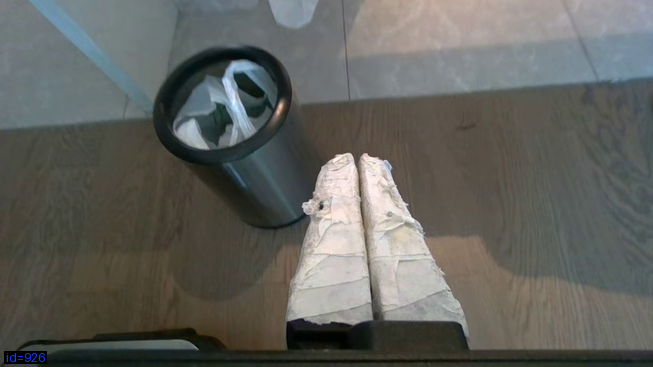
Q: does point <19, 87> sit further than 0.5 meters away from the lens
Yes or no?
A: yes
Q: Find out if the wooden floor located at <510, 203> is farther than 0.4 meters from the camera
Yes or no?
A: yes
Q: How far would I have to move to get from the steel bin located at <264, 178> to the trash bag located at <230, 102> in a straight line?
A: about 0.127 meters
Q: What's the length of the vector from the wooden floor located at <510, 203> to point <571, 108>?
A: about 0.307 meters
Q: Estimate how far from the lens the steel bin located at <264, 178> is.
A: about 0.521 meters
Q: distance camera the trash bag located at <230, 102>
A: about 0.463 meters
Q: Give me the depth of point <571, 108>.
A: about 0.799 meters
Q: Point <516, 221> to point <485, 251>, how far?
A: about 0.100 meters
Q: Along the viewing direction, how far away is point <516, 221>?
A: about 0.707 meters
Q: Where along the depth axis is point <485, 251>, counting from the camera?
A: about 0.689 meters
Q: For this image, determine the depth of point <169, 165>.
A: about 0.827 meters
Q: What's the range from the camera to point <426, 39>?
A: about 0.916 meters
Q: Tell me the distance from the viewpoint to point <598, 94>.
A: about 0.809 meters
